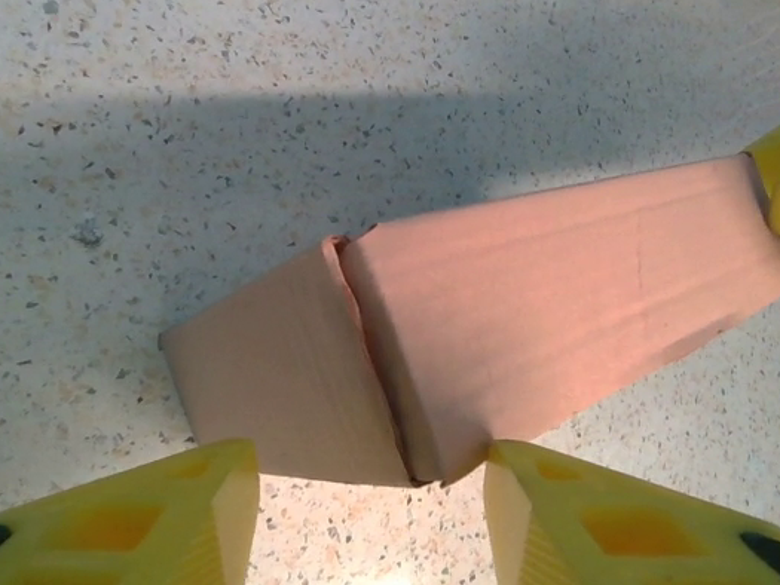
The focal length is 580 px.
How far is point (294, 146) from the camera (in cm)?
20.8
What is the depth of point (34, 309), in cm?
15.2
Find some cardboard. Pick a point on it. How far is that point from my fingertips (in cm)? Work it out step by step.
Where the fingertips would meet: pixel (370, 469), depth ≈ 9.3 cm
Cardboard: pixel (513, 311), depth ≈ 10.2 cm
Forward = object depth - fingertip depth = 10.2 - 9.3 = 0.9 cm
Right of the fingertips ≈ 2.5 cm
Down from the fingertips ≈ -2.5 cm
Straight-line distance = sqrt(forward^2 + right^2 + down^2) = sqrt(0.9^2 + 2.5^2 + (-2.5)^2) = 3.6 cm
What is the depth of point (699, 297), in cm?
13.5
